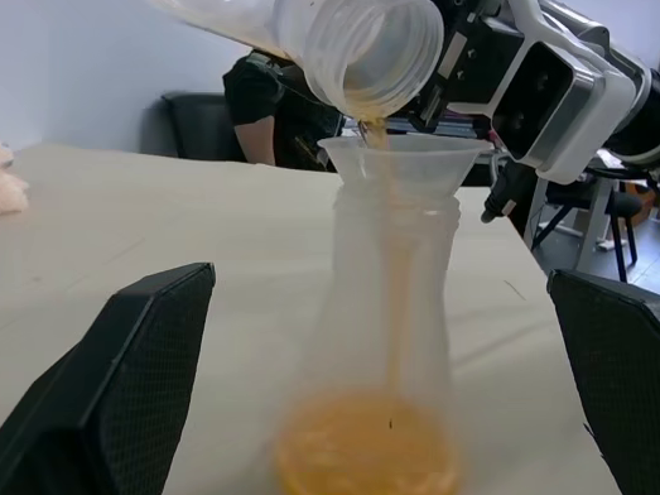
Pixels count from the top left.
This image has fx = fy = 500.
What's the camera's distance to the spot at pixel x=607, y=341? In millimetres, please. The spot at pixel x=607, y=341 sits about 78 mm away.
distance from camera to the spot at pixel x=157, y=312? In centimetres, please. Around 7.3 cm.
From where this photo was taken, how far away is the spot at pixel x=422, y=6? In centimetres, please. I'd say 15.1 cm.
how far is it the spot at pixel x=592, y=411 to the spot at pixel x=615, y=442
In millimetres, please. ~8 mm
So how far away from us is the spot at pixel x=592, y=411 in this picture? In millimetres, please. Looks like 82 mm.
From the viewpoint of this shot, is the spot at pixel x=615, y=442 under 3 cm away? No.
